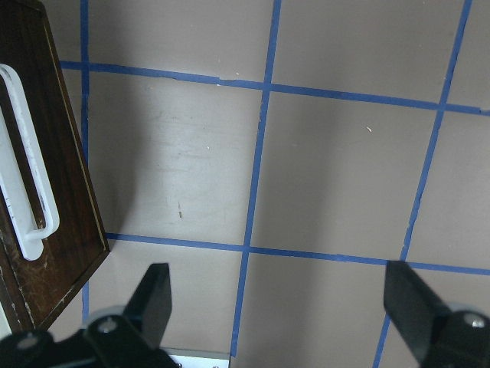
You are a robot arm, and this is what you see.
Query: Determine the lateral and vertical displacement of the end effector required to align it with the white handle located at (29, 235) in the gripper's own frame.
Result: Move the gripper 0.221 m left and 0.046 m down.
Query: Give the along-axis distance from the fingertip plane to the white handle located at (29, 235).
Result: About 0.162 m, forward only.
